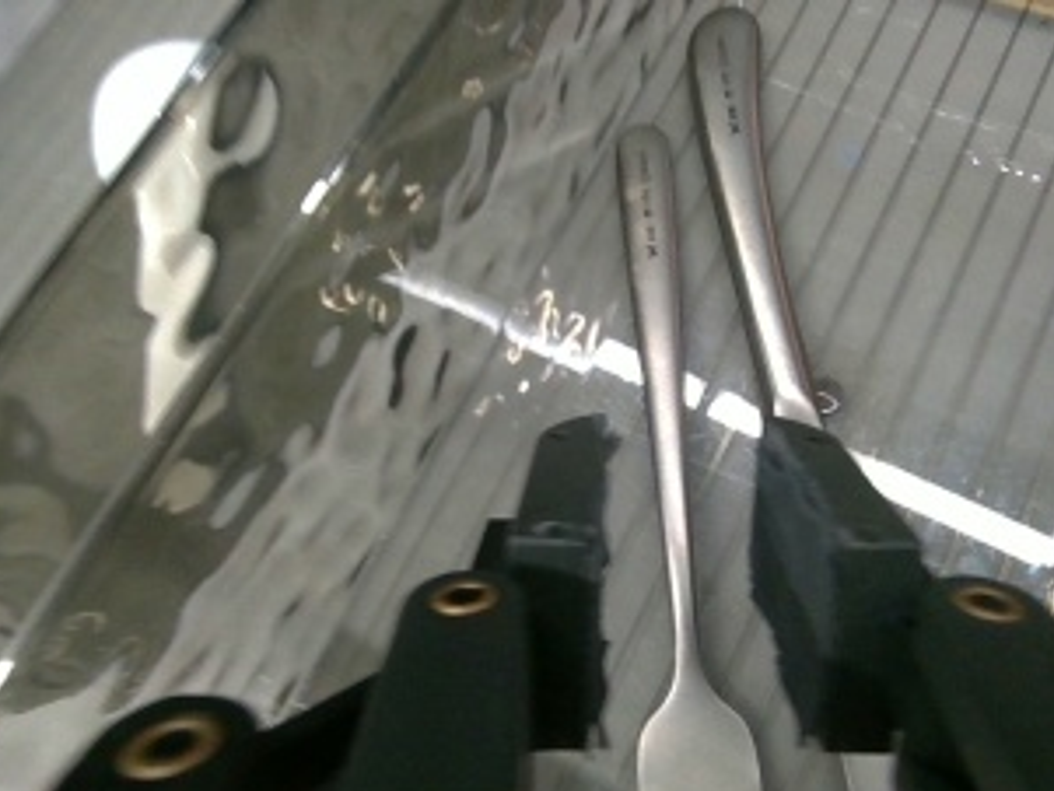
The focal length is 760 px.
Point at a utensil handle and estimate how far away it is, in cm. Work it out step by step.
Location: (646, 155)
Edge pixels: (641, 127), (685, 664)
Apparent size = sqrt((685 - 641)**2 + (664 - 127)**2) = 539 px
Actual size ~ 12.7 cm
Depth = focal length * actual size / apparent size = 760 * 12.7 / 539 = 17.9 cm
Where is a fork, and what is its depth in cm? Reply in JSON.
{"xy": [695, 747], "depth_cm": 14.9}
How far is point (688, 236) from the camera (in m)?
0.180
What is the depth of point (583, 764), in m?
0.152
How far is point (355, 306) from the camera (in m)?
0.128
